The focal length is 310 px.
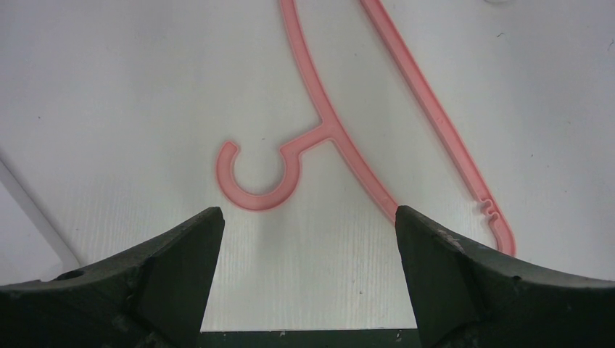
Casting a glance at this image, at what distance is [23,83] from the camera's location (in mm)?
281

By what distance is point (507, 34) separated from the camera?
1.130 feet

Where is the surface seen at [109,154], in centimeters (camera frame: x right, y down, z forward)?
(-18.4, -1.9, 28.2)

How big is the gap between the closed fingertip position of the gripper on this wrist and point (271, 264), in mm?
155

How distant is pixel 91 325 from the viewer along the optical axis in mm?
61

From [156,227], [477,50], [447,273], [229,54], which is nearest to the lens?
[447,273]

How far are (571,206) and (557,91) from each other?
12.7 centimetres

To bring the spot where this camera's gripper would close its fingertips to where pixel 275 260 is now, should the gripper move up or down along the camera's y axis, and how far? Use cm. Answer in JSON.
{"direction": "down", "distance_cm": 6.0}

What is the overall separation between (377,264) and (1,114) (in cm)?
36.6

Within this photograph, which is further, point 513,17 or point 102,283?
point 513,17

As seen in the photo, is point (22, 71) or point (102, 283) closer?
point (102, 283)

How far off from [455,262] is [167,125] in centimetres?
27.8

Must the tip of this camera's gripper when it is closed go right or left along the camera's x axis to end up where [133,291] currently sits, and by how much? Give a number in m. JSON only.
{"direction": "left", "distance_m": 0.041}

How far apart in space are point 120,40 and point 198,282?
28.3cm

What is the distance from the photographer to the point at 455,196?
0.314 m

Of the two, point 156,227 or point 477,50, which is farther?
point 477,50

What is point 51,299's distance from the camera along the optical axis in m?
0.051

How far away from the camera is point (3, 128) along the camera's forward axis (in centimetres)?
27.5

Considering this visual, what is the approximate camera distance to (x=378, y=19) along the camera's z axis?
324mm

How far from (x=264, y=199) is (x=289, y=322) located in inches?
4.50

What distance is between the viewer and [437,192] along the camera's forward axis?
31.2 centimetres

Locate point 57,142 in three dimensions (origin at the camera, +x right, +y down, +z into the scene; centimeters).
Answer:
(-22.9, -2.9, 27.8)

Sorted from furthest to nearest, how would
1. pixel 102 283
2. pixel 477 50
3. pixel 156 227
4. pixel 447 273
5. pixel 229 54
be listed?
1. pixel 477 50
2. pixel 229 54
3. pixel 156 227
4. pixel 447 273
5. pixel 102 283

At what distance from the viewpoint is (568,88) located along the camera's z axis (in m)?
0.345

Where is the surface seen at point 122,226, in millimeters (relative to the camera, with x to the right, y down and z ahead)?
(-168, 46, 276)

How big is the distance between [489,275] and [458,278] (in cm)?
1.5

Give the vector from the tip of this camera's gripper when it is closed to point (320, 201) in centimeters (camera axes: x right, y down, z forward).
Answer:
(0.9, 0.6, 14.9)
